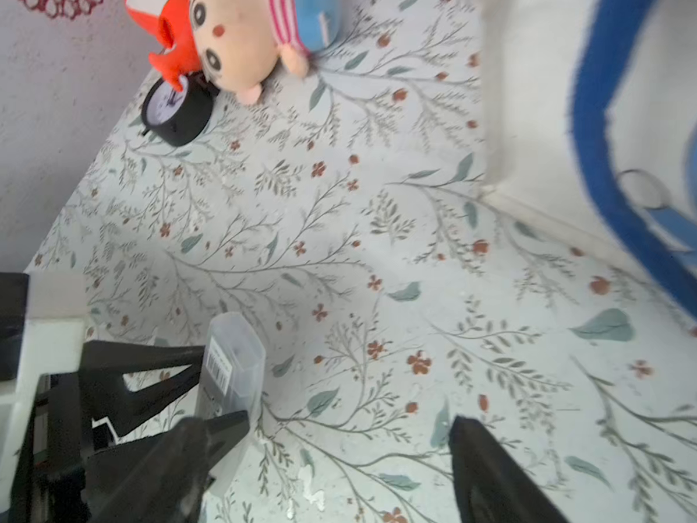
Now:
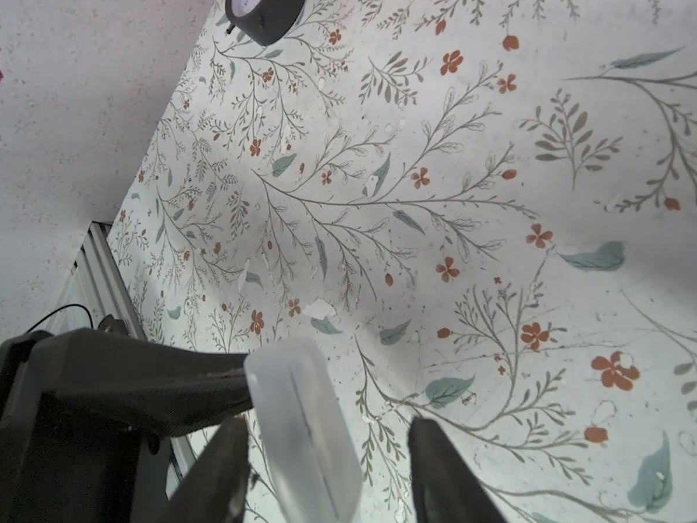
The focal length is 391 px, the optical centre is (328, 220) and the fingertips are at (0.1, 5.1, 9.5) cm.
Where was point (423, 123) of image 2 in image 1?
[301, 210]
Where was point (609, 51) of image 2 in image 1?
[406, 168]
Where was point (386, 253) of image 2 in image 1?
[276, 306]
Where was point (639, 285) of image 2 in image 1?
[428, 307]
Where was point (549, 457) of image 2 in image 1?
[386, 431]
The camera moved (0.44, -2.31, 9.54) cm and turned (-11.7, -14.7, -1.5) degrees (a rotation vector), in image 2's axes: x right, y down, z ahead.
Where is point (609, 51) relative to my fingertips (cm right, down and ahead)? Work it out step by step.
Match in image 1: (406, 168)
Lens distortion: small
Corrected for the turn = (406, 168) rotated by (11.7, 14.7, 1.5) degrees = (529, 77)
Shift in x = 529 - 609 = -80 px
Pixels from centre = 529 - 328 = 201 px
Depth = (focal length * move right - pixels from centre * move ahead) / shift = (391 * 0.44 - 201 * 9.54) / (-80) = (172.04 - 1917.54) / (-80) = -1745.5 / (-80) = 21.8 cm
Right of the camera ≈ 15.7 cm
Down from the camera ≈ -8.8 cm
From the fingertips = (right, down, depth) - fingertips = (15.7, -8.8, 21.8) - (0.1, 5.1, 9.5) = (15.6, -13.9, 12.3) cm
Would closing now pinch that exact spot? no
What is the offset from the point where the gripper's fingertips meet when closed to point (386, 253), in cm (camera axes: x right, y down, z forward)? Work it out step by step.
Match in image 1: (276, 306)
Lens distortion: small, but non-square pixels can throw off triangulation
Depth by eye ≈ 27.8 cm
Right of the camera = (x - centre x) * depth / focal length = (386 - 328) * 27.8 / 391 = 4.1 cm
Down from the camera = (y - centre y) * depth / focal length = (253 - 220) * 27.8 / 391 = 2.3 cm
From the fingertips = (right, down, depth) - fingertips = (4.1, 2.3, 27.8) - (0.1, 5.1, 9.5) = (4.0, -2.8, 18.3) cm
Would closing now pinch that exact spot? no
